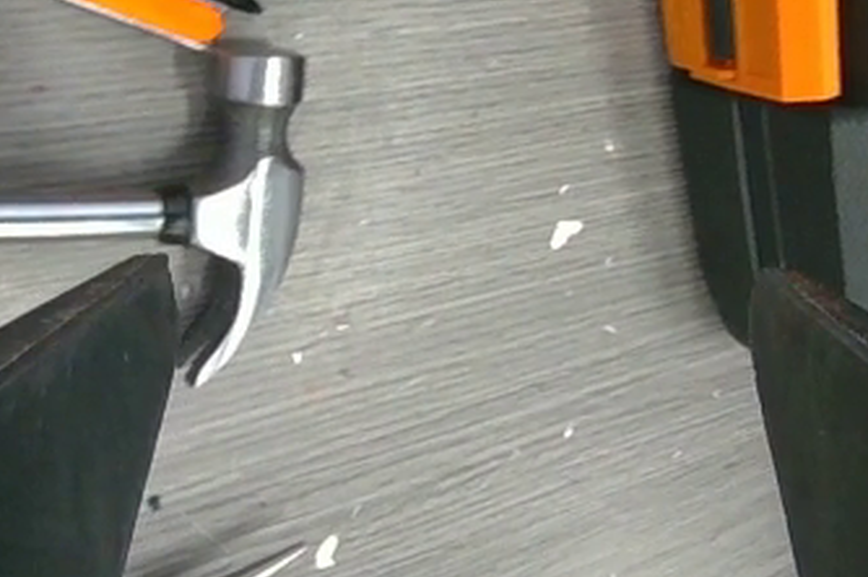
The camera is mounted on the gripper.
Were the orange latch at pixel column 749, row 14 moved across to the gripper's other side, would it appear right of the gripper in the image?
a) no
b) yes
a) no

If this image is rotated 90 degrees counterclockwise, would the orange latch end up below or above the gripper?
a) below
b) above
b) above

